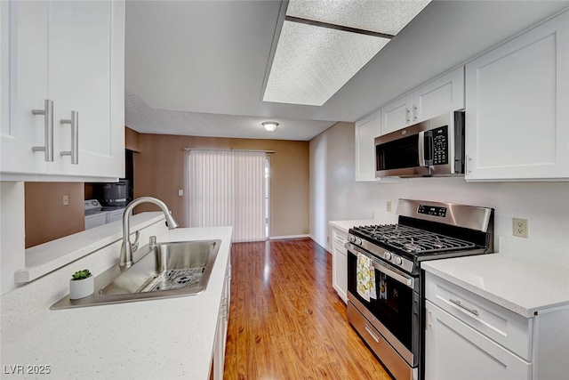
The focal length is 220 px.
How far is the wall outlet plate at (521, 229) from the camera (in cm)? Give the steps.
Edge pixels: (520, 218), (520, 237)
Physical span: about 11.7 cm
Apparent span = 237 - 218 = 19 px
Distance from the camera = focal length * physical span / apparent span = 220 * 11.7 / 19 = 135.5 cm
